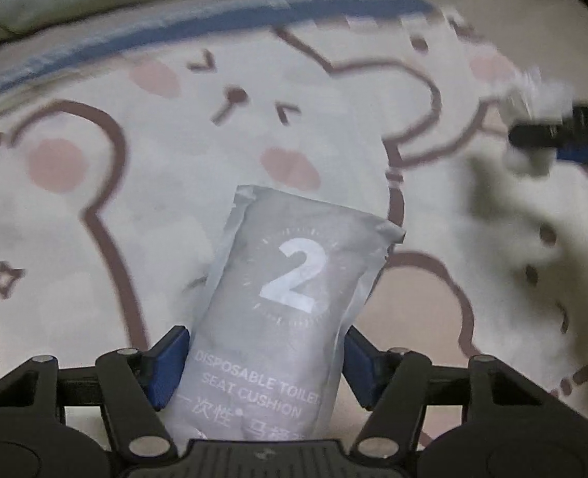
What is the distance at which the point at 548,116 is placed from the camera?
0.699ft

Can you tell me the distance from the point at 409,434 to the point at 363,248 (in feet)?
0.278

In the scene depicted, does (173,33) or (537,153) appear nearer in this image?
(537,153)

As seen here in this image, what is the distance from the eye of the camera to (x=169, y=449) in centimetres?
5.9

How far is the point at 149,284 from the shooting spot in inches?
8.71

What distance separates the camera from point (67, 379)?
0.082m

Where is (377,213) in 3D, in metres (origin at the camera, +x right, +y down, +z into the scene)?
(0.059, -0.018, 0.269)

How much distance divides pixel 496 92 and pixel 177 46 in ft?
1.110

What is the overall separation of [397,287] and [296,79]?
7.57 inches

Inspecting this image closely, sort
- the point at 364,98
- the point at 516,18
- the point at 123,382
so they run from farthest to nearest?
the point at 516,18, the point at 364,98, the point at 123,382

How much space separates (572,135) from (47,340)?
32.3 centimetres

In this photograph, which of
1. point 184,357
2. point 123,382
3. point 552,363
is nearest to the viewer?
point 123,382

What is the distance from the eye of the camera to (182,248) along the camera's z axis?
0.235 m

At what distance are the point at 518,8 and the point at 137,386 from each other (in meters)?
0.868

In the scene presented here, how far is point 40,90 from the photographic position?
0.801 feet

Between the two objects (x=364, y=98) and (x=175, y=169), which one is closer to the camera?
(x=175, y=169)

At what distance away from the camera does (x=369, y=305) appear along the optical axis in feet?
0.770

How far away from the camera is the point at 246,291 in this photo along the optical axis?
0.134 metres

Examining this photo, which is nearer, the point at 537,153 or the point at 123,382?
the point at 123,382

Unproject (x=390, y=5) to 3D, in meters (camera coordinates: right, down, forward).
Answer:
(0.130, -0.302, 0.429)

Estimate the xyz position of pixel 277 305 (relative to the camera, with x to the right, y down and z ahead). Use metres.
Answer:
(-0.005, 0.023, 0.132)

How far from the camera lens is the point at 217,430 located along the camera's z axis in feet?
0.379

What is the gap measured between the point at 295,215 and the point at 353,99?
216 millimetres
